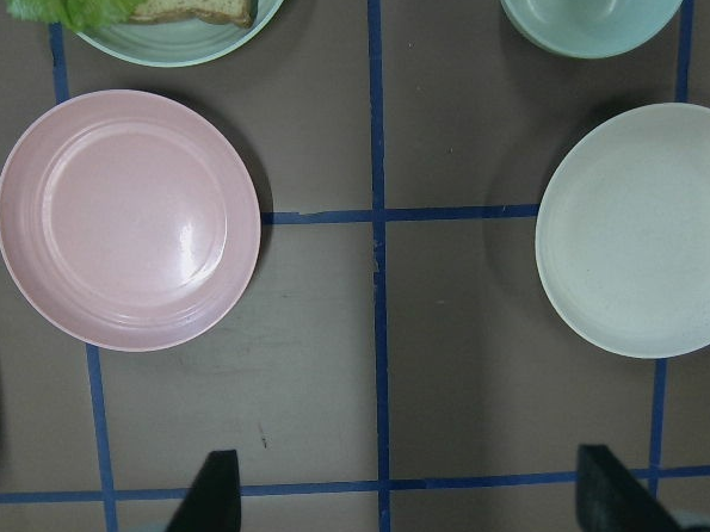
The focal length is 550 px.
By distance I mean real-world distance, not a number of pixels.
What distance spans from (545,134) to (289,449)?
34.1cm

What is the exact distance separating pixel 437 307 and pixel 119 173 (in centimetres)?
27.7

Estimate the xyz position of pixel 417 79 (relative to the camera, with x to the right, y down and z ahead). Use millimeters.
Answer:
(49, -146, 431)

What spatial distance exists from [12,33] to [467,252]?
1.287 ft

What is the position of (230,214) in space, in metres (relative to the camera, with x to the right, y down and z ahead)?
(-0.099, -0.041, 0.441)

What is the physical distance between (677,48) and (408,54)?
0.694 ft

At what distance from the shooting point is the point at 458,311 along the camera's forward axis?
1.527 feet

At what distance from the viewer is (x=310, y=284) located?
1.509ft

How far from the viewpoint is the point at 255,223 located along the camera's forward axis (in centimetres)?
43.5

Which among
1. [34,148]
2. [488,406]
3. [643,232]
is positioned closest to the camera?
[34,148]

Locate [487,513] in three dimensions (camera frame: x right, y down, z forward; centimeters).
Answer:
(11.9, 22.3, 49.9)

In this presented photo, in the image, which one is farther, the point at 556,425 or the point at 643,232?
the point at 556,425

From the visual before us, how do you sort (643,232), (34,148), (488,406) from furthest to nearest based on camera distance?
(488,406) → (643,232) → (34,148)

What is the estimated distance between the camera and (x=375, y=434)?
1.588 ft

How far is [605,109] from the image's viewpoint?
0.437 m

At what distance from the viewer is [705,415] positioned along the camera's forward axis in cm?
48.5

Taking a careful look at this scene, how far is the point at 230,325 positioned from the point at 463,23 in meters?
0.305

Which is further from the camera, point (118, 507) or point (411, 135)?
point (118, 507)

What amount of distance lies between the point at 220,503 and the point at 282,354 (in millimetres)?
343

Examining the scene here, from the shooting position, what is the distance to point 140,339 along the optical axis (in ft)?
1.474

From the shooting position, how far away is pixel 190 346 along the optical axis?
46.9cm

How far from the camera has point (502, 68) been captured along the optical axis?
43.1cm

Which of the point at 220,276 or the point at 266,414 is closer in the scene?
the point at 220,276
